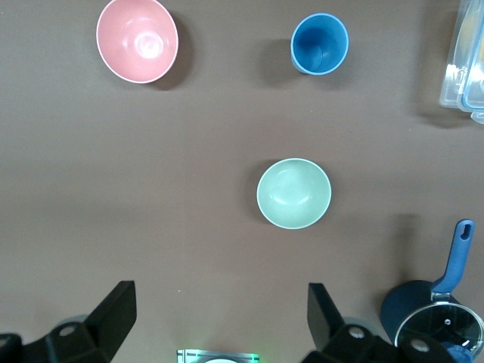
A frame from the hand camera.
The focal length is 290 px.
Query: lateral offset of the green bowl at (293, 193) from the gripper fingers, in cm? Tell me briefly.
Result: Looks like 11.2 cm to the right.
Query: Still short of the green bowl after the jaws advance 30 cm straight ahead?
Result: Yes
